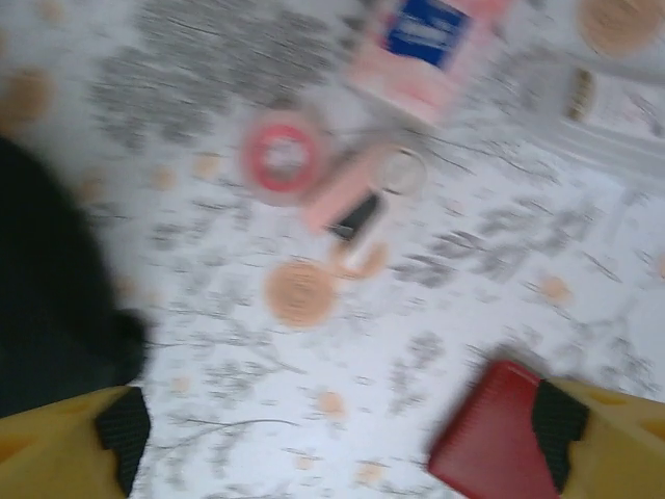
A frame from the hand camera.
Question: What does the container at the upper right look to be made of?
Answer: It looks like clear plastic.

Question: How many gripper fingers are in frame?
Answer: Two

Question: How broad is the tape roll at (281, 156)? Tell me briefly.
Answer: The tape roll at (281, 156): about 53 millimetres.

Question: I'd like the distance from the camera to the blue label at (421, 47). Tell me briefly.
Answer: Roughly 183 millimetres from the viewpoint.

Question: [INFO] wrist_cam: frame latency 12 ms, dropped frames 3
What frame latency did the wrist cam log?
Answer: 12 ms

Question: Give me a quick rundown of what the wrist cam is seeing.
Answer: Blurry view of small items spread over a white cloth with a grey leaf and orange flower print. There's a pink pack with a blue label, a ring-shaped pink and red item, a pinkish item with a metal ring, a clear container and a dark red case. A big black object fills part of the left side, and yellow and black gripper fingers show at the bottom corners.

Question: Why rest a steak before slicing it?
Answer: Resting lets the juices settle back into the meat so less runs out when you cut it.

